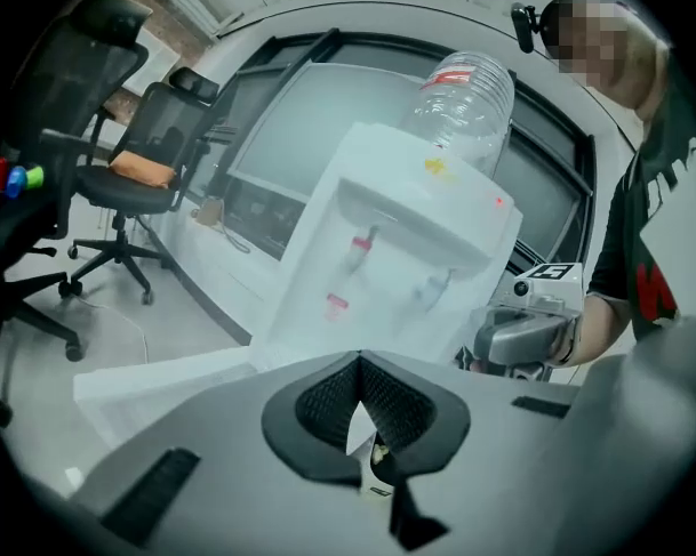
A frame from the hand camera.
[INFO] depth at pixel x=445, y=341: 23.7 cm.
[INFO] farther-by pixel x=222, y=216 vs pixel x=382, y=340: 72.6 cm.
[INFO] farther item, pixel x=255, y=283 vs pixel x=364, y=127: Pixel x=255, y=283.
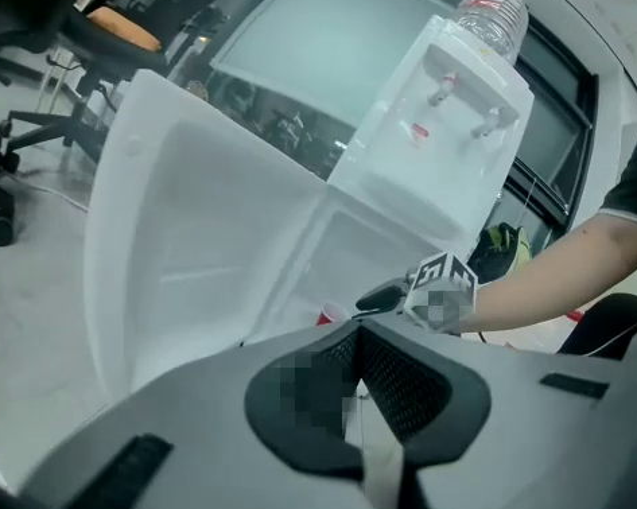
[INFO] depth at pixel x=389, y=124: 29.9 cm.
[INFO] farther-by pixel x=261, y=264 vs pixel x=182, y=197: 19.2 cm.
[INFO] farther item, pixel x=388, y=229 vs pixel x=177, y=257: Pixel x=388, y=229.
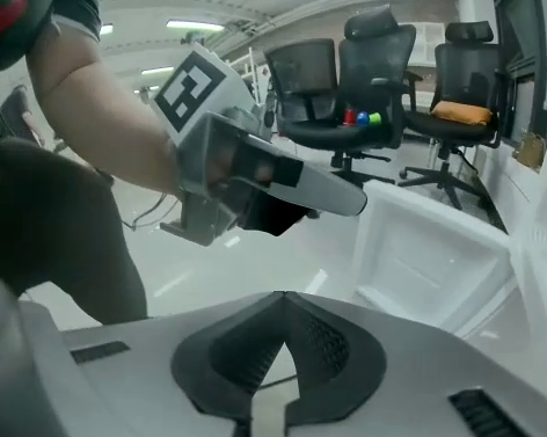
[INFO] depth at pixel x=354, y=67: 76.9 cm.
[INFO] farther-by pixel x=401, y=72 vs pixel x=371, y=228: 19.8 cm.
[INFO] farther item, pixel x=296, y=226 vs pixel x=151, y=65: Pixel x=151, y=65.
